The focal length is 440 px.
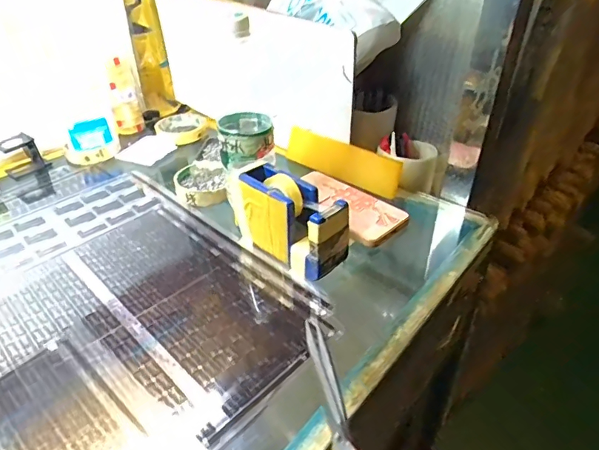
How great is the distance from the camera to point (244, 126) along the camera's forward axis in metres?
0.54

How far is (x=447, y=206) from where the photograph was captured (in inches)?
22.39

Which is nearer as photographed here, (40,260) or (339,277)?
(40,260)

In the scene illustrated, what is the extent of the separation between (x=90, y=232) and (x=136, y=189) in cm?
9.9

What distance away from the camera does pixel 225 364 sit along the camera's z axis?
0.36 m

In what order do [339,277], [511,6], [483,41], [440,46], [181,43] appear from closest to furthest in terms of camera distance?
[511,6] → [483,41] → [440,46] → [339,277] → [181,43]

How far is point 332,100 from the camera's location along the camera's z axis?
597 millimetres

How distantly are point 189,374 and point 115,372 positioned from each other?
6.2 cm

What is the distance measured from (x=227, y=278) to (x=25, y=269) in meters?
0.22

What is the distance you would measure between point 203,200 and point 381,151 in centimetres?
25.7

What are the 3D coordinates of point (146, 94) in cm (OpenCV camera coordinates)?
(-30.5, -26.0, 86.3)

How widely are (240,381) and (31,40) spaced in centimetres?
75.0

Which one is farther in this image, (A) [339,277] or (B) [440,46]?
(A) [339,277]

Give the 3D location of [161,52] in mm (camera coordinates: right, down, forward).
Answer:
(-256, -321, 805)

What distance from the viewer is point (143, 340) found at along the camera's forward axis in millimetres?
384

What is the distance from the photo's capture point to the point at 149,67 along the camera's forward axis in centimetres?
82.4

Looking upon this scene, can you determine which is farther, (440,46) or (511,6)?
(440,46)

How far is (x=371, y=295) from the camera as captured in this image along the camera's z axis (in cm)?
69.9

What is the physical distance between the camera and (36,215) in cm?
55.4

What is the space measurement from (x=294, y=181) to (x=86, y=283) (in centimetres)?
23.6

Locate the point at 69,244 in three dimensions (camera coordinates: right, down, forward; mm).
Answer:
(-264, 22, 499)

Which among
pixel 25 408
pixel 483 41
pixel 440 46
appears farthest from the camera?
pixel 440 46

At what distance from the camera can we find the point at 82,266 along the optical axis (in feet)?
1.53
